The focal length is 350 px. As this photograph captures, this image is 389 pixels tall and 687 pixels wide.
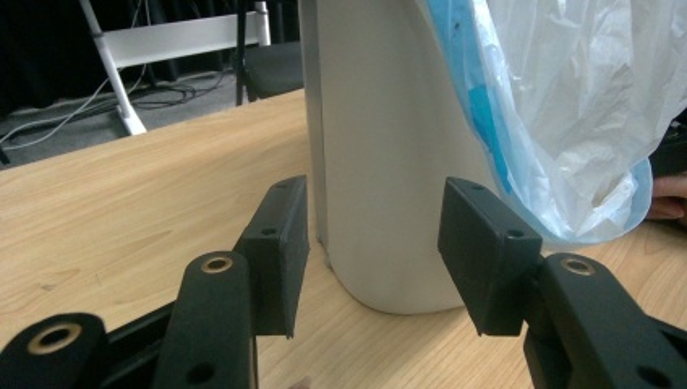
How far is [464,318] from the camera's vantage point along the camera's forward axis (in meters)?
0.255

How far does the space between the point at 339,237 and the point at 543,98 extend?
156 millimetres

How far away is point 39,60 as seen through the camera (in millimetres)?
1486

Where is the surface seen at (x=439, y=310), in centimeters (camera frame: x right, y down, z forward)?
(6.9, 8.3, 25.3)

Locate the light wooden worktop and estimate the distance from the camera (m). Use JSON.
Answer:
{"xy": [122, 201], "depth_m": 0.339}

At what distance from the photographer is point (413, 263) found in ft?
0.716

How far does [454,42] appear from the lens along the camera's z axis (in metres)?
0.100

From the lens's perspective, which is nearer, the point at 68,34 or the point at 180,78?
the point at 68,34

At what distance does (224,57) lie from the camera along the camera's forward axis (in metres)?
1.991

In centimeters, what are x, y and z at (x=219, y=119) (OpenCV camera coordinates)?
(-16.6, -10.1, 46.9)

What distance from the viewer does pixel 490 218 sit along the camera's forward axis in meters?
0.081

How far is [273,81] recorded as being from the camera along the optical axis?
964 mm

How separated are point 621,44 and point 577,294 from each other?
0.310ft

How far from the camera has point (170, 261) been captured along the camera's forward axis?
0.285 m

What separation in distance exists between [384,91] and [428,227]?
0.269 ft

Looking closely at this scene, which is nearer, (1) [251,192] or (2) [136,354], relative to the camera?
(2) [136,354]

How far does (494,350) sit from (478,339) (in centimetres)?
1.2

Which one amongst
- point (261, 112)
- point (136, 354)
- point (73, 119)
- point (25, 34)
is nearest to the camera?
point (136, 354)
